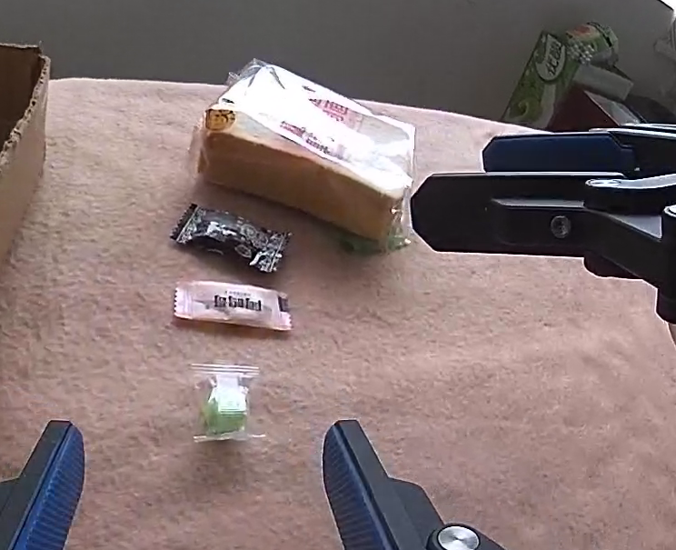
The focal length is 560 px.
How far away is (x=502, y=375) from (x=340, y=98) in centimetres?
17.6

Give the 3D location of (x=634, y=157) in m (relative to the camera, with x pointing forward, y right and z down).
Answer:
(0.174, 0.107, -0.040)

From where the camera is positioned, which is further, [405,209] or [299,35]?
[299,35]

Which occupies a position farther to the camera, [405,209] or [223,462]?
[405,209]

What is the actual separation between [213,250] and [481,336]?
13.9 centimetres

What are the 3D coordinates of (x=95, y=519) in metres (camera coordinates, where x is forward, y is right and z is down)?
(0.149, -0.071, 0.076)

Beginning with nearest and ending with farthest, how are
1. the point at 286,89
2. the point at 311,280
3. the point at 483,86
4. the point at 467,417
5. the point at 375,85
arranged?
the point at 467,417 < the point at 311,280 < the point at 286,89 < the point at 375,85 < the point at 483,86

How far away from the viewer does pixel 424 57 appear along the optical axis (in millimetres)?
923

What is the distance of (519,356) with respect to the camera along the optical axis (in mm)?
273

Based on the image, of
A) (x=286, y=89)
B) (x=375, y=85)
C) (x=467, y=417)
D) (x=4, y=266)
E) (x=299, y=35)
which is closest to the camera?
(x=4, y=266)

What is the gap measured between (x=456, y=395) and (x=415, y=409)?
2.4cm

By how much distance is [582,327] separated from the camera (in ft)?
1.025

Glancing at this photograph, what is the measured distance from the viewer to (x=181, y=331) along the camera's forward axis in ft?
0.705

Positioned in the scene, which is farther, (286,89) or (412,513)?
(286,89)

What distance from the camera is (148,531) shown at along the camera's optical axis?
6.03 inches

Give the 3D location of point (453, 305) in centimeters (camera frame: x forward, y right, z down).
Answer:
(28.4, 6.0, 1.5)

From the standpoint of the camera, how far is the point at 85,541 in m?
0.143

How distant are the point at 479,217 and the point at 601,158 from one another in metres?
0.083

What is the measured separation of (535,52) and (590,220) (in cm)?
103.2

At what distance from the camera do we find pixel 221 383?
0.628 feet

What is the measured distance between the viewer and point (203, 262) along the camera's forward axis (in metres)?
0.245

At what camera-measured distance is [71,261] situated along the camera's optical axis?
0.714ft

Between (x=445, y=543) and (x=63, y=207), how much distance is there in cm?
22.6
